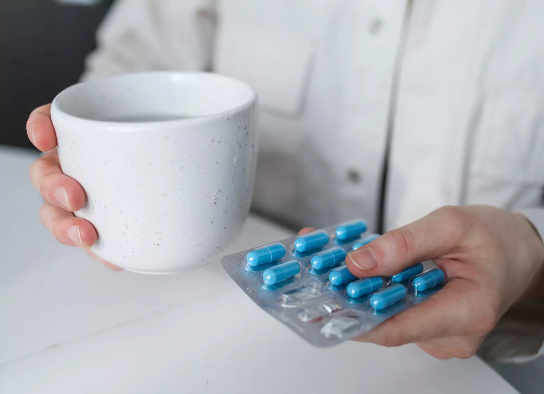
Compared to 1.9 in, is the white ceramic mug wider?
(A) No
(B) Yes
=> B
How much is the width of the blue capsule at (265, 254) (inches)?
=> 0.3 in
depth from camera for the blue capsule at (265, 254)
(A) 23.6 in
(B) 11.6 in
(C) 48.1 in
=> B
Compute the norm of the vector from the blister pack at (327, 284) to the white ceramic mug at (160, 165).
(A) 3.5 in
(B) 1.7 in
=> A
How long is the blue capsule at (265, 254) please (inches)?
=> 0.7 in
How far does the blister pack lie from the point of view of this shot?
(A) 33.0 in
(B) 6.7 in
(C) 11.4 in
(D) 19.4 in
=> C
